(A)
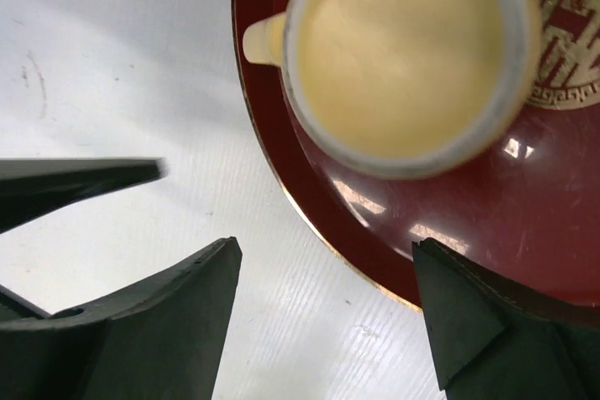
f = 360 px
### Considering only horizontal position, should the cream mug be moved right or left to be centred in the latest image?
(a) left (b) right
a

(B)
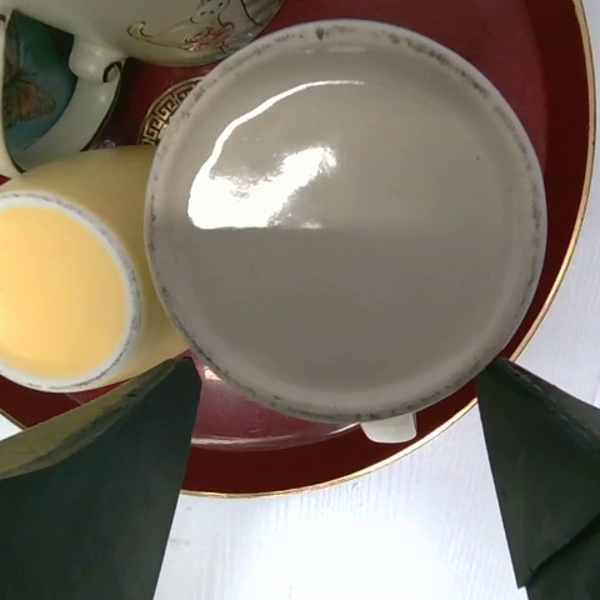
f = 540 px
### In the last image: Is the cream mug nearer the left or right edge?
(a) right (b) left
b

